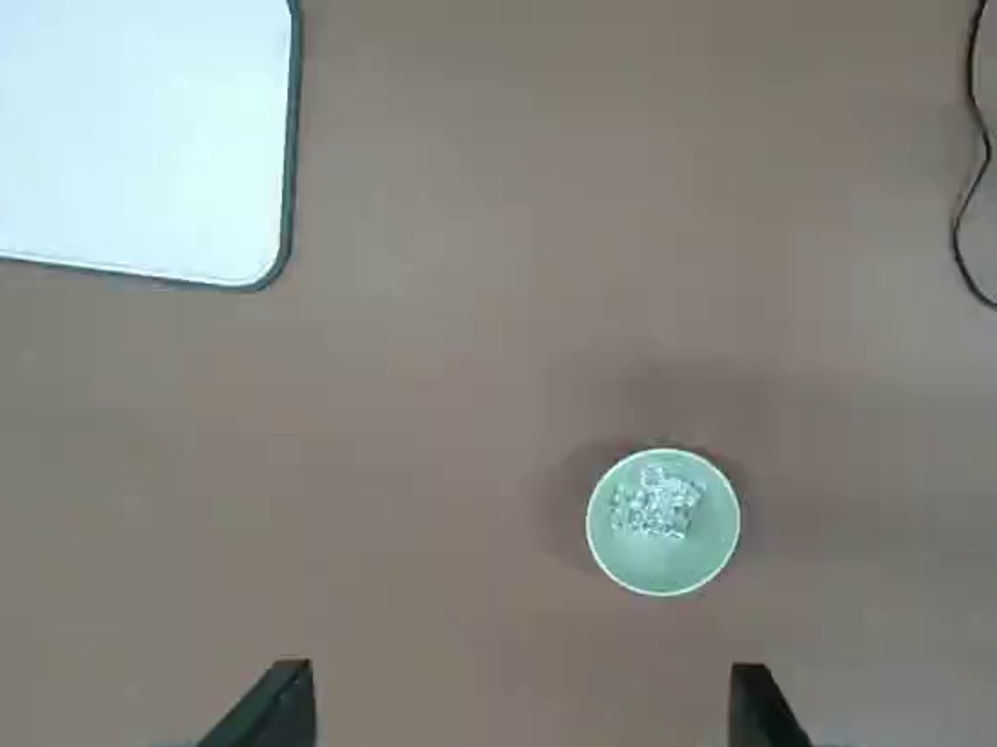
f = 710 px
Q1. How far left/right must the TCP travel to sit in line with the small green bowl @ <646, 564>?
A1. right by 7.0 centimeters

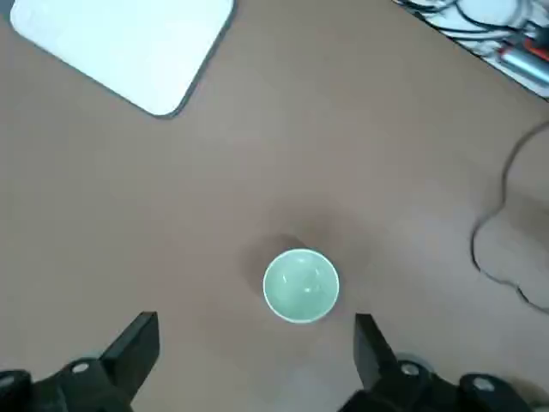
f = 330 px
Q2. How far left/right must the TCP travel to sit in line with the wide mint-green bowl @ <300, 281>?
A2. right by 4.4 centimeters

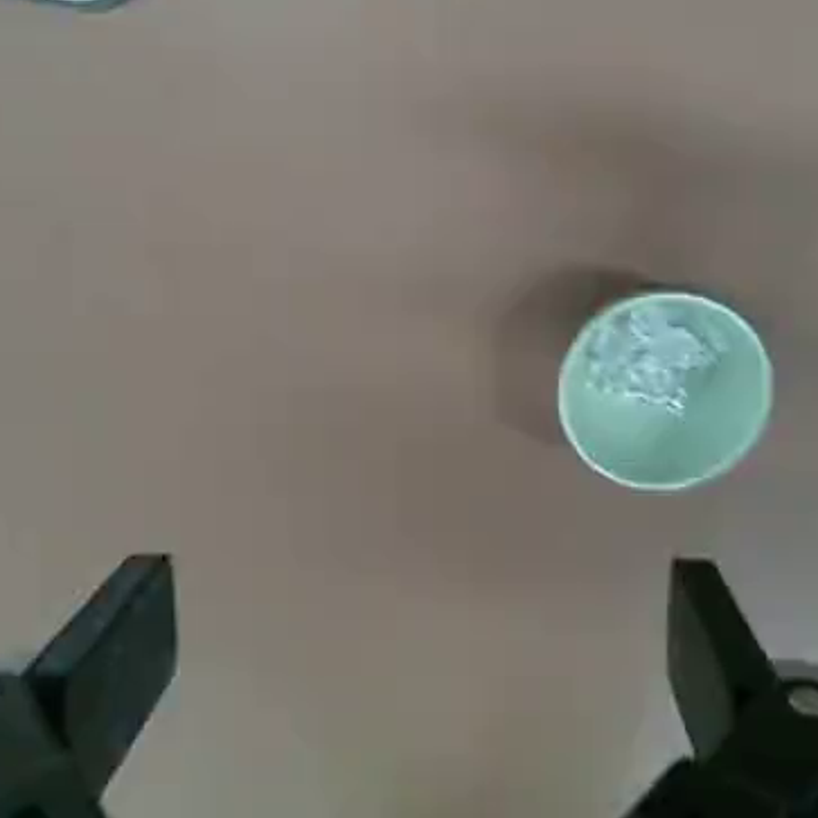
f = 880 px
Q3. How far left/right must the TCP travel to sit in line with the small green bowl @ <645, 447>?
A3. right by 10.6 centimeters

